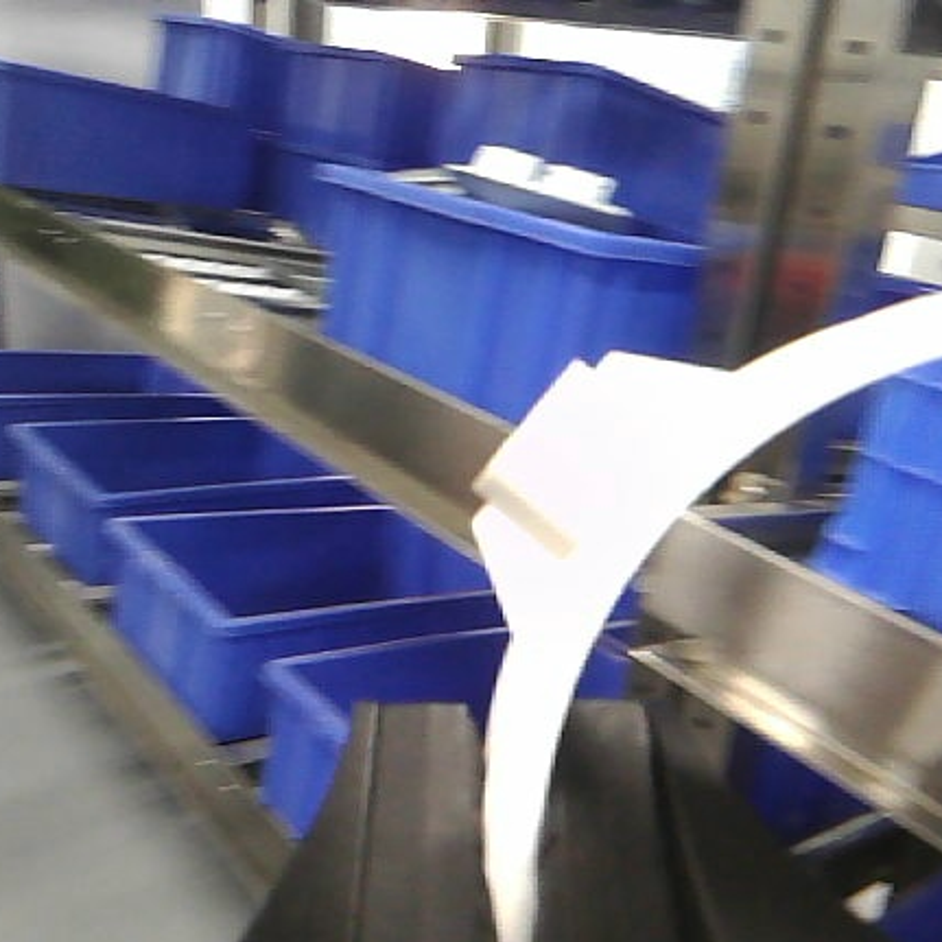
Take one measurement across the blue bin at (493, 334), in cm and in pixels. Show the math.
Real size ≈ 15.2 cm
Edges: (478, 403), (522, 215)
Size in pixels = √((522 − 478)² + (403 − 215)²) = 193 px
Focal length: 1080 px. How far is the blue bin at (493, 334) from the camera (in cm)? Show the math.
Distance = focal length × real size ÷ size in pixels = 1080 × 15.2 ÷ 193 = 85.1 cm
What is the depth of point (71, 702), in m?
1.950
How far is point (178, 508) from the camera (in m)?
1.634
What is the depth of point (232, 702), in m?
1.272
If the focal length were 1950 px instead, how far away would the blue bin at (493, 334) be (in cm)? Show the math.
Distance = focal length × real size ÷ size in pixels = 1950 × 15.2 ÷ 193 = 153.6 cm
